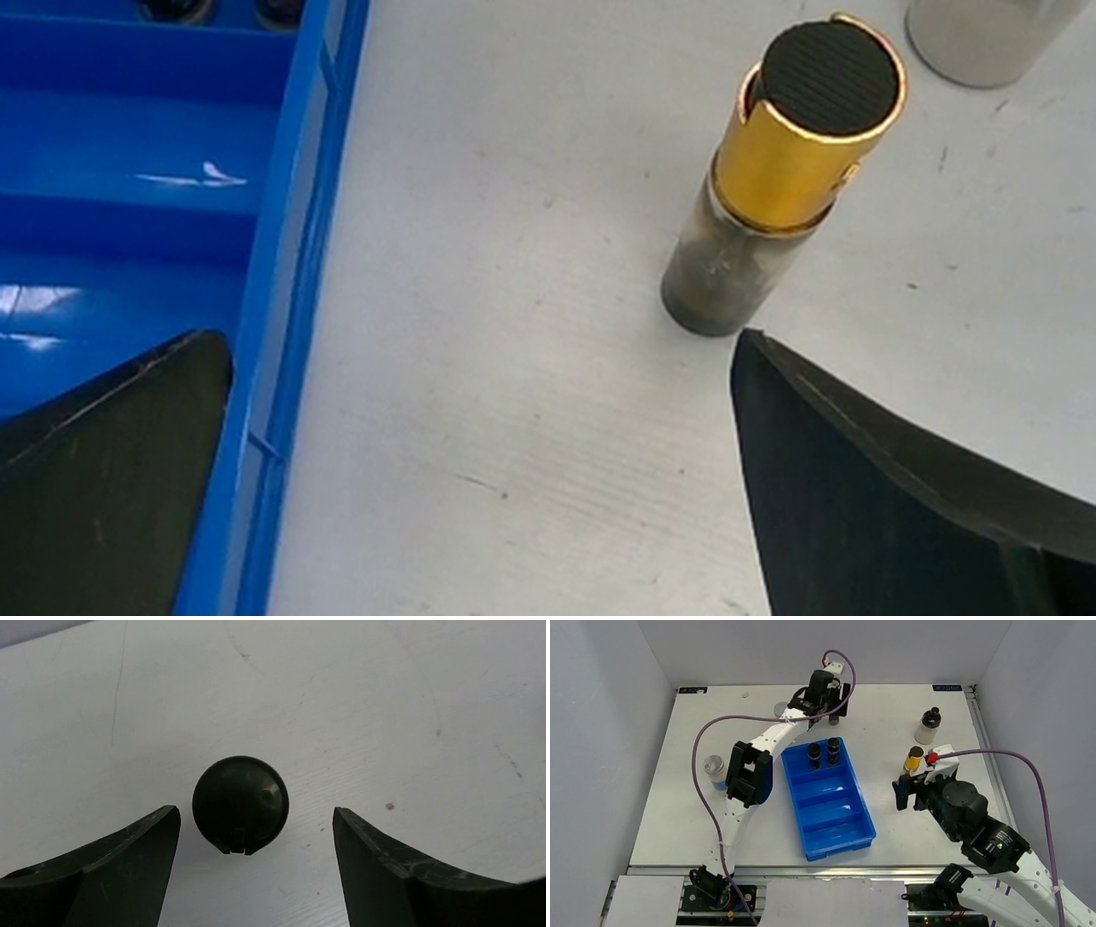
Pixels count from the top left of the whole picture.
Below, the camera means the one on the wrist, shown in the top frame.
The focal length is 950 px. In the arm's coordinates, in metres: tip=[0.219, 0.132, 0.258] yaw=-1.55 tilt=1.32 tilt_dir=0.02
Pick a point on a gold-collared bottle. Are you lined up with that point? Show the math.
Gold-collared bottle: at (791, 168)
Going straight down, the gripper lands at: (499, 555)
Error right in the picture ≈ 0.085 m
Error up in the picture ≈ 0.088 m
Picture right, in the arm's axes = (cos(yaw), sin(yaw)) = (cos(-1.55), sin(-1.55)) = (0.021, -1.000)
Picture up, in the arm's axes = (-sin(yaw), cos(yaw)) = (1.000, 0.021)
Move = error right × picture right + error up × picture up = 0.085 × (0.021, -1.000) + 0.088 × (1.000, 0.021) = (0.090, -0.083) m
Target = tip + move = (0.219, 0.132) + (0.090, -0.083) = (0.309, 0.049) m
Distance to move = √(0.090² + (-0.083)²) = 0.122 m
Lined up (within 0.02 m)? 0.122 ≥ 0.02, so no
